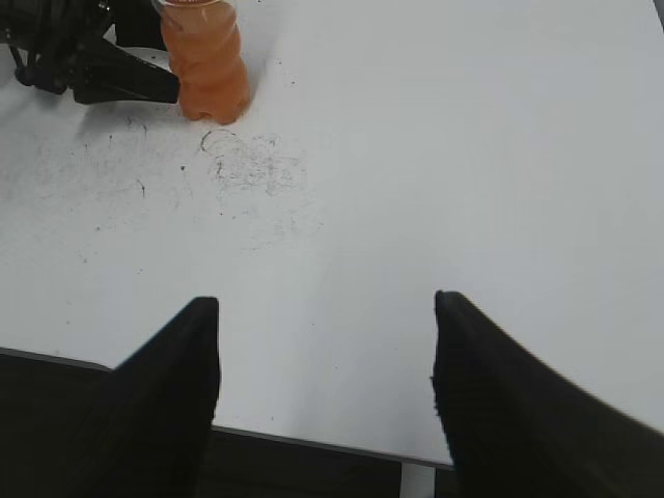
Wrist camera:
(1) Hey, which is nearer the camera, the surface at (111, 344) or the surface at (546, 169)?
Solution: The surface at (111, 344)
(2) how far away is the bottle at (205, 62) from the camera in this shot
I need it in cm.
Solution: 38.1 centimetres
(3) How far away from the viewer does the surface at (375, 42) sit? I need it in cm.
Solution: 49.6 centimetres
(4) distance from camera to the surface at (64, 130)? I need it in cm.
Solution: 42.0 centimetres
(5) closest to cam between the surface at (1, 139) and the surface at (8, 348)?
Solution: The surface at (8, 348)
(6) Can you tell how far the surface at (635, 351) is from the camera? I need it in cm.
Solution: 34.0 centimetres
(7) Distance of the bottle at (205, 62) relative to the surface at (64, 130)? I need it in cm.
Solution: 13.8 centimetres
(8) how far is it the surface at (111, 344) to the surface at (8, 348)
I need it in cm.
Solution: 6.2 centimetres
